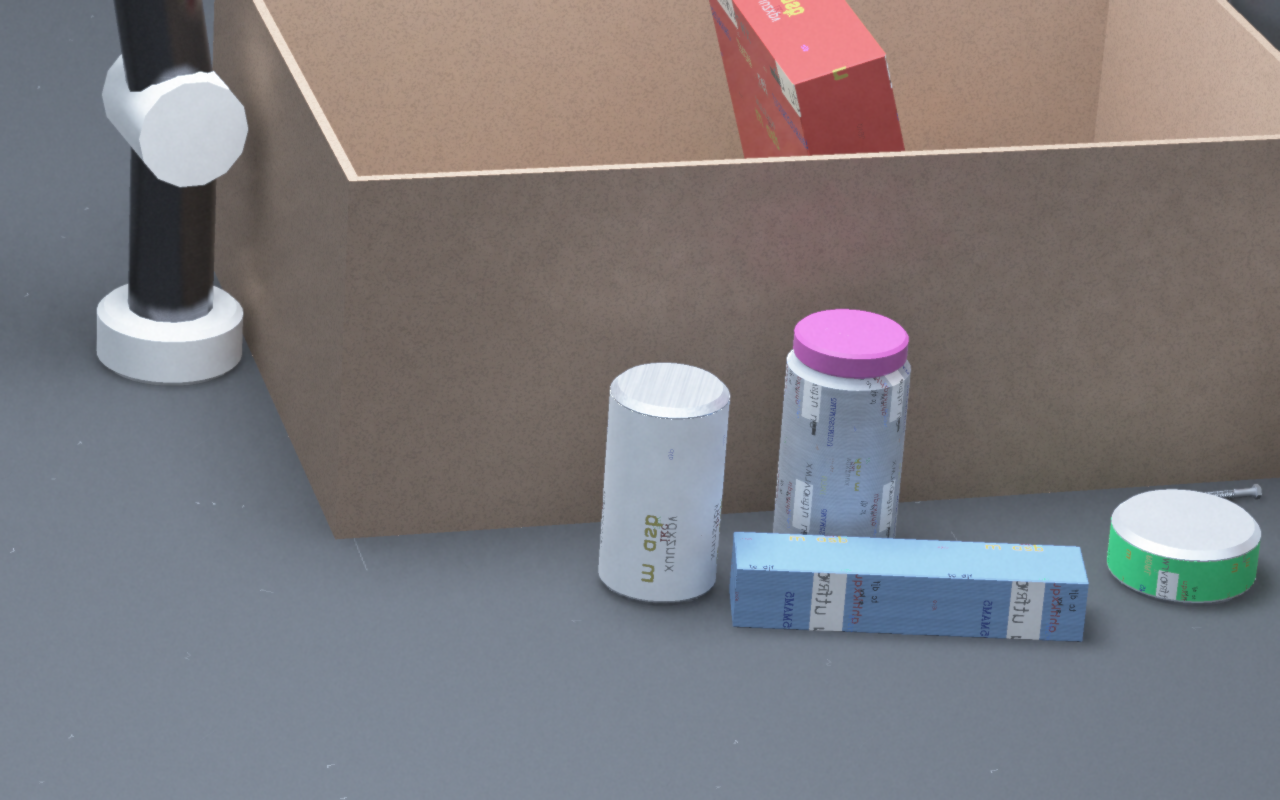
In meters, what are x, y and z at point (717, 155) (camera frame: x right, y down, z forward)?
(0.050, -0.159, 3.127)

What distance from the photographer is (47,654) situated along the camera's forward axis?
2580 millimetres

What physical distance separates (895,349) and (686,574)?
0.558 ft

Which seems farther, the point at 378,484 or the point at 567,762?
the point at 378,484

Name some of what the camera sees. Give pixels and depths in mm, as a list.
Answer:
- bolt [1239,493]: 2838 mm

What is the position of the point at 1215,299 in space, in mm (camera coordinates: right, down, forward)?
(336, -59, 2807)

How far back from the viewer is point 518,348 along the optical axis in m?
2.70

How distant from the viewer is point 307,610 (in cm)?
264.3

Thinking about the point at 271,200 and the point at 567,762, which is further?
the point at 271,200

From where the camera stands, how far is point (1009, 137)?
10.425 ft

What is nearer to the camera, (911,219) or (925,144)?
(911,219)

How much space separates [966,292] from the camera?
108.70 inches

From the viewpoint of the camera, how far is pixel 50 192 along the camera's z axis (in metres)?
3.15

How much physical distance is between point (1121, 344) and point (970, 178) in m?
0.15

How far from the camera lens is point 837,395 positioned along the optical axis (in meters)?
2.66

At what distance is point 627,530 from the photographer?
265.6 centimetres

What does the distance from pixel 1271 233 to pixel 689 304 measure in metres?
0.35

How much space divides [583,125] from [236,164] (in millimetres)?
255
